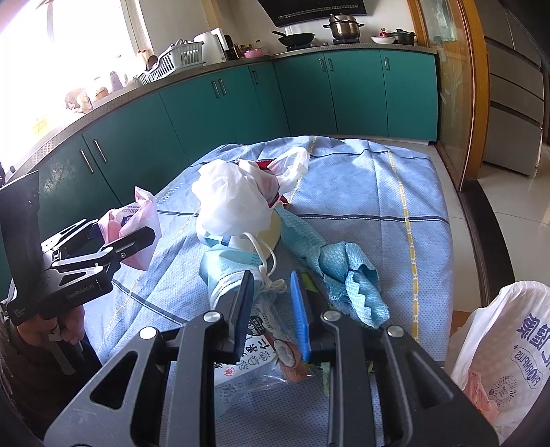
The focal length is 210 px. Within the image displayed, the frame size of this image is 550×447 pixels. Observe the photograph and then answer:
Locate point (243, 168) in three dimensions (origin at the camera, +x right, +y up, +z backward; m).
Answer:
(-0.025, 0.047, -0.175)

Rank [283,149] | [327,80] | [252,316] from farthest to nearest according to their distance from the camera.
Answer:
[327,80] > [283,149] > [252,316]

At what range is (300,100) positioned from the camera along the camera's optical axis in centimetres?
151.8

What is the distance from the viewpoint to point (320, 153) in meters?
0.383

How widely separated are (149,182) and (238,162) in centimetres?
72.7

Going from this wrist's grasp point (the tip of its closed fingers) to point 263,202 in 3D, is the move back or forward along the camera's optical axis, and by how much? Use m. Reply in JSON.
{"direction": "forward", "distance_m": 0.043}

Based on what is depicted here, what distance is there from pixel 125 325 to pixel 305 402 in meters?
0.219

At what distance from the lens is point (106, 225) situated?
0.524ft

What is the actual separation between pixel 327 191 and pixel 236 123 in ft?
3.442

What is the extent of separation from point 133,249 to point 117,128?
69.8 cm

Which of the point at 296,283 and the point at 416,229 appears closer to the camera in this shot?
the point at 296,283

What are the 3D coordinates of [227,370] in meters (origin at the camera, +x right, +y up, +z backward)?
(-0.029, -0.094, -0.109)

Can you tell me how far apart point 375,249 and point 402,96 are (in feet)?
5.176

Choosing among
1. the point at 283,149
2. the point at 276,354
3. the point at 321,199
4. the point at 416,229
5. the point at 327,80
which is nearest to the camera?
the point at 276,354

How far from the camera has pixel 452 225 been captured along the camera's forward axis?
0.727 metres

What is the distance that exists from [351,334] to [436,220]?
22.0cm

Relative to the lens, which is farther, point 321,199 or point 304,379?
point 321,199

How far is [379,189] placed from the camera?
0.872ft

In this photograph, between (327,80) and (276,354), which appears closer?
(276,354)

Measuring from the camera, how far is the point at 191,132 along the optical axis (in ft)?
2.879

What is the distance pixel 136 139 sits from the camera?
640mm

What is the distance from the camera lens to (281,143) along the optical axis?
45.0 cm

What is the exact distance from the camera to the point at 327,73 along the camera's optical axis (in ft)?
4.152

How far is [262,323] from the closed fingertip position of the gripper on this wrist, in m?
0.042

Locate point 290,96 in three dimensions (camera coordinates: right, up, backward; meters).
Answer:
(0.151, 1.049, -1.518)

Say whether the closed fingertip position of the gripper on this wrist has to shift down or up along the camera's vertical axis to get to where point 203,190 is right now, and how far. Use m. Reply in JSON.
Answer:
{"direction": "up", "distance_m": 0.065}

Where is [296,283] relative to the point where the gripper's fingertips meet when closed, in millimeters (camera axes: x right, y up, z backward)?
(11, 7, 26)
